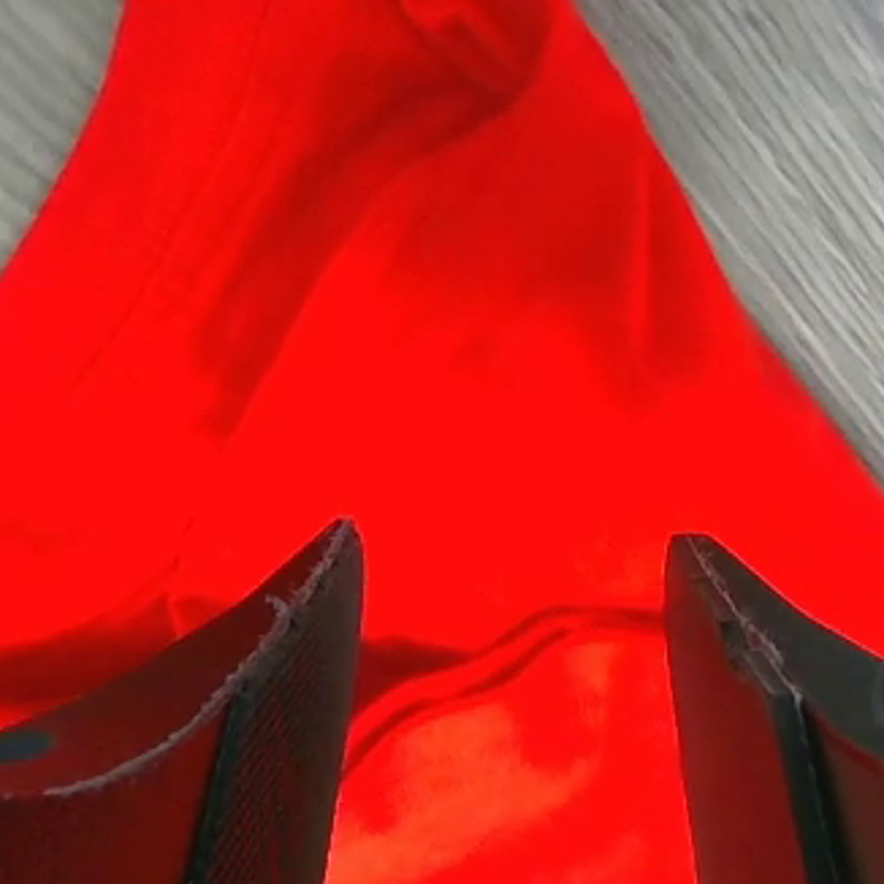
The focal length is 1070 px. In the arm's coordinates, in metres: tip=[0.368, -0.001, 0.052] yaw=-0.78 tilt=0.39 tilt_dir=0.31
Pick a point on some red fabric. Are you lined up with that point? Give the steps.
Red fabric: pixel (364, 261)
Going straight down, the gripper lands at: (484, 427)
Offset right in the picture ≈ -0.017 m
Offset up in the picture ≈ 0.030 m
Picture right, in the arm's axes = (cos(yaw), sin(yaw)) = (cos(-0.78), sin(-0.78)) = (0.711, -0.703)
Picture up, in the arm's axes = (-sin(yaw), cos(yaw)) = (0.703, 0.711)
Move = offset right · picture right + offset up · picture up = -0.017 · (0.711, -0.703) + 0.030 · (0.703, 0.711) = (0.009, 0.033) m
New position = tip + move = (0.368, -0.001) + (0.009, 0.033) = (0.377, 0.032) m
Length of the move = √(0.009² + 0.033²) = 0.034 m
Lined up (within 0.02 m)? 0.034 ≥ 0.02, so no
